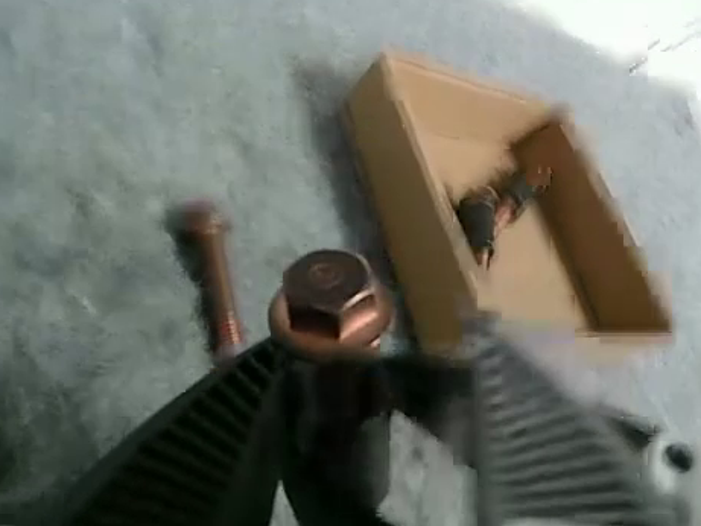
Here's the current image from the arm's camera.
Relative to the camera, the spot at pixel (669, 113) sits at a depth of 66.3 cm.
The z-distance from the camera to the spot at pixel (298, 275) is 12.3 cm.
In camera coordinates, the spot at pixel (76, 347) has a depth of 21.0 cm.
